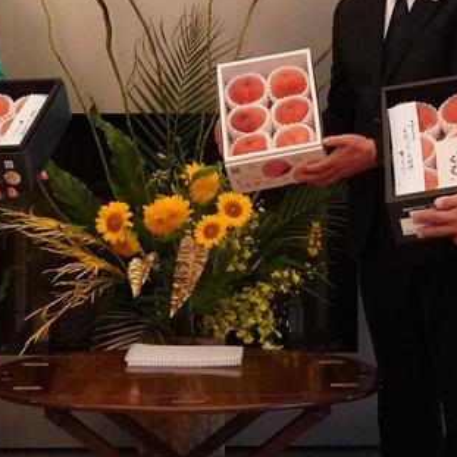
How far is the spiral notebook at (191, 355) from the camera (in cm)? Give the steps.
Edge pixels: (124, 356), (243, 356)
Physical span ≈ 28.4 cm
Span in the image = 243 - 124 = 119 px
Focal length ≈ 1320 px
Depth = focal length * physical span / span in the image = 1320 * 28.4 / 119 = 315.0 cm
